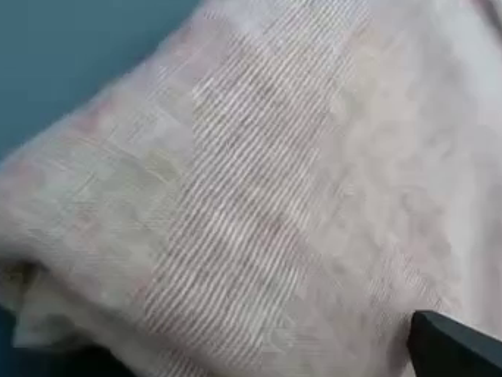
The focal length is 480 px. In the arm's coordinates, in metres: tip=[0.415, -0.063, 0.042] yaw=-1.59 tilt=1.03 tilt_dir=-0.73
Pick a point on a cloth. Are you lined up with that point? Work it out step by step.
Cloth: at (348, 166)
Going straight down, the gripper lands at: (287, 335)
Gap right in the image ≈ 0.000 m
Gap up in the image ≈ 0.036 m
Image right, in the arm's axes = (cos(yaw), sin(yaw)) = (cos(-1.59), sin(-1.59)) = (-0.019, -1.000)
Image up, in the arm's axes = (-sin(yaw), cos(yaw)) = (1.000, -0.019)
Move = gap right × image right + gap up × image up = 0.000 × (-0.019, -1.000) + 0.036 × (1.000, -0.019) = (0.036, -0.001) m
Target = tip + move = (0.415, -0.063) + (0.036, -0.001) = (0.451, -0.064) m
Length of the move = √(0.036² + (-0.001)²) = 0.036 m
Lined up (within 0.02 m)? 0.036 ≥ 0.02, so no
